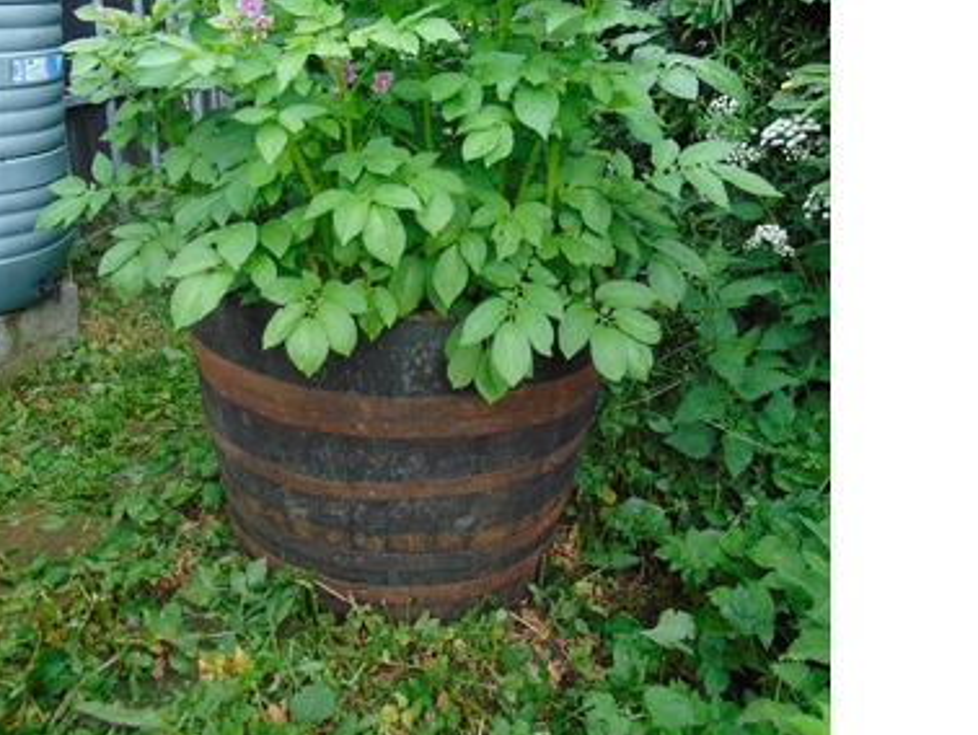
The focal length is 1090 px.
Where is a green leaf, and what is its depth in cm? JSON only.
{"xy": [120, 715], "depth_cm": 150.2}
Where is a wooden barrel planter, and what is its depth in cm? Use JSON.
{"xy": [389, 464], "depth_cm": 158.1}
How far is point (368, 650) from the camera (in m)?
1.648
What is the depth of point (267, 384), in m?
1.594
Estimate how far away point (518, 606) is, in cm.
178.3
